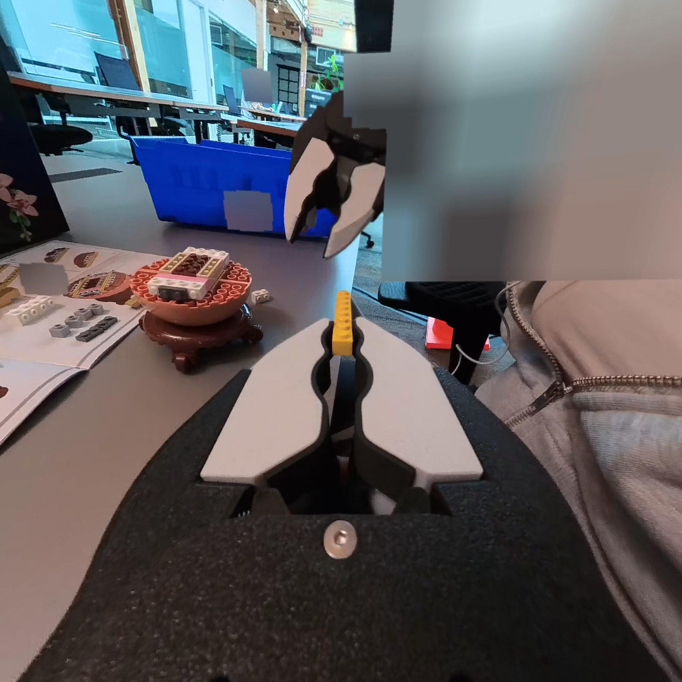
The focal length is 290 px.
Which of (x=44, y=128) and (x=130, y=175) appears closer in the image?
(x=130, y=175)

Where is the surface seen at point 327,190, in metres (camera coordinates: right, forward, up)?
(-0.013, 0.267, 0.141)

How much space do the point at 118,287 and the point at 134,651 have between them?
1.059 feet

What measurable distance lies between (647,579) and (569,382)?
0.311 ft

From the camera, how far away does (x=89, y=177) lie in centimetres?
58.7

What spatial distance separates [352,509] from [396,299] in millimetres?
327

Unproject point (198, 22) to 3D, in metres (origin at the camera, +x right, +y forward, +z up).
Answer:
(-2.411, 4.836, 5.382)

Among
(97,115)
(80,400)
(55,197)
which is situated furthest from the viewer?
(97,115)

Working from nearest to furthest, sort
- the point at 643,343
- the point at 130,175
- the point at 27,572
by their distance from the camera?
the point at 27,572 → the point at 643,343 → the point at 130,175

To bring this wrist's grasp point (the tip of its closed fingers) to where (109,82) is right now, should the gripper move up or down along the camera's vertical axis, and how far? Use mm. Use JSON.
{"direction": "up", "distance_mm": 2377}

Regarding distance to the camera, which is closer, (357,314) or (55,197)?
(357,314)

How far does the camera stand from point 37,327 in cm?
21.9

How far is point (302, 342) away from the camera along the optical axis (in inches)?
4.26

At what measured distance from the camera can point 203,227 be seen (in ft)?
1.471

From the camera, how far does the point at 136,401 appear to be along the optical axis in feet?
0.600

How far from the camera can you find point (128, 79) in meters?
2.798

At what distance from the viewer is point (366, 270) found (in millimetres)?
2084

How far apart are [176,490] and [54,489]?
13.2cm

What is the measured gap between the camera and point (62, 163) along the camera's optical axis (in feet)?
2.106

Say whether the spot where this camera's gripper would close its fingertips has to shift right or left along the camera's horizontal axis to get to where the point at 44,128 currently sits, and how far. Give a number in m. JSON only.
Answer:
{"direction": "left", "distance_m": 2.094}

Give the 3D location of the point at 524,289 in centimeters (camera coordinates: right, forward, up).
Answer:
(14.5, 22.7, 4.1)

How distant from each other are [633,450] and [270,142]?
2181 millimetres

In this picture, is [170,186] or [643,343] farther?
[170,186]

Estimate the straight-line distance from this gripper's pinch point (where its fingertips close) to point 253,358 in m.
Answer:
0.114

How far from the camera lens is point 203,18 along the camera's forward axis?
193.27 inches

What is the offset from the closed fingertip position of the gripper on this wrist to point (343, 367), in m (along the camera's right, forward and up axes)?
(0.002, 0.097, -0.031)

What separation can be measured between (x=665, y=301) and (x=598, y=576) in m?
0.168
